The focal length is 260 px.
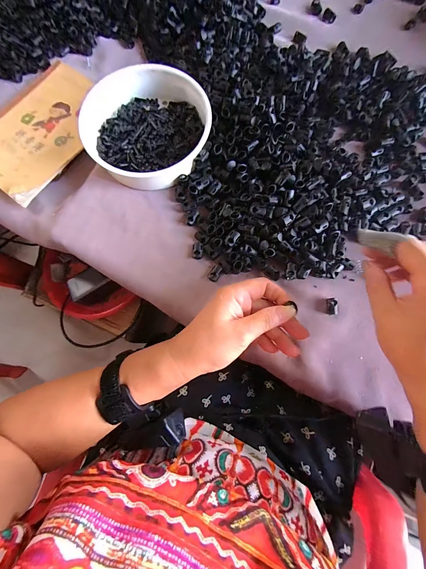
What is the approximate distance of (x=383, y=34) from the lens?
0.391m

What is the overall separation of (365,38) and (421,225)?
0.308m

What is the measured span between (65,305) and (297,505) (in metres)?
0.507

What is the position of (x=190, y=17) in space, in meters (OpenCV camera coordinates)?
(-0.034, -0.402, 0.385)

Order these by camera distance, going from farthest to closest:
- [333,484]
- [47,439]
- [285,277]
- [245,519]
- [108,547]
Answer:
[333,484] → [285,277] → [47,439] → [245,519] → [108,547]

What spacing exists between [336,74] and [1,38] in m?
0.502

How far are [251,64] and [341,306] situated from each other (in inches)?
13.70

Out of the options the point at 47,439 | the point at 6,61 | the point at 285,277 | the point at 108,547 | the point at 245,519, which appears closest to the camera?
the point at 108,547

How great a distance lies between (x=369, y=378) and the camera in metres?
0.297

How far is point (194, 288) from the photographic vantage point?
1.060 ft

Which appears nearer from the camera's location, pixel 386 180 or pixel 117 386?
pixel 117 386

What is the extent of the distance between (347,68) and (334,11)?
0.491ft

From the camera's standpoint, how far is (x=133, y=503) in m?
0.175

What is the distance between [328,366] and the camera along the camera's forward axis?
0.301m

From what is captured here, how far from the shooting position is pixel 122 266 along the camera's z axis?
320 millimetres

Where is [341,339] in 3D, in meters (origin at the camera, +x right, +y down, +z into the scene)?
(0.155, 0.066, 0.308)

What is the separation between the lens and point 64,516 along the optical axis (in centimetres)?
15.2

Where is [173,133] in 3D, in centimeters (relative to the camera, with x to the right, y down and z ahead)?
(-5.4, -20.3, 34.6)

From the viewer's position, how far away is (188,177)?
0.338 m

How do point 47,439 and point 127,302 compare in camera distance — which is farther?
point 127,302

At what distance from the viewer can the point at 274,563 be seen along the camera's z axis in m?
0.183

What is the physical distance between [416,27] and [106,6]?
1.602 ft

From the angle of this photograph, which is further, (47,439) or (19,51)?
(19,51)
